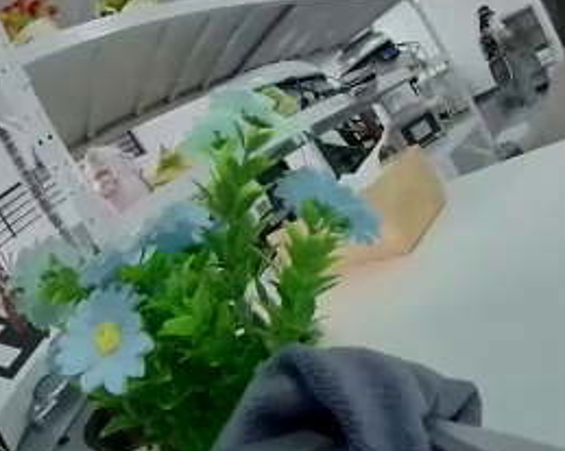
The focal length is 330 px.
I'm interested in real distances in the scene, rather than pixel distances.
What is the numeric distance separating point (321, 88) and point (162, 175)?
59.7cm

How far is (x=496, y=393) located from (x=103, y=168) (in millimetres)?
779

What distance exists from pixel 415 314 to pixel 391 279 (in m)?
0.08

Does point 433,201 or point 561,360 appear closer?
point 561,360

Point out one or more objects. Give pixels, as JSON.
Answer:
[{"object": "dark grey cloth", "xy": [352, 432]}]

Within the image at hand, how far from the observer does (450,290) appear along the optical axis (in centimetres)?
22.6

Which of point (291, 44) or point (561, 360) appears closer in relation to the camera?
point (561, 360)

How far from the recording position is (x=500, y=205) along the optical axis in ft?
0.92

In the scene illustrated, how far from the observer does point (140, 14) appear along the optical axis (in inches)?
30.48

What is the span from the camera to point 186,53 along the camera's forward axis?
1138 mm

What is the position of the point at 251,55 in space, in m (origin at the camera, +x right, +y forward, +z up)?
(-0.166, 1.464, 0.758)

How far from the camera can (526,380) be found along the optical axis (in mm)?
116

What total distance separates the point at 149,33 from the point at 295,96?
47.4cm

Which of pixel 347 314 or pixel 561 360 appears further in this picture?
pixel 347 314

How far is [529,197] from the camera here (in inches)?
10.07

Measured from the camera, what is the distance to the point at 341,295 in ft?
1.18

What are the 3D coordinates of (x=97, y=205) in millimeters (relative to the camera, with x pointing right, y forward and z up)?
(-355, 638, 41)

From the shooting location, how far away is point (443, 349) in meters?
0.18
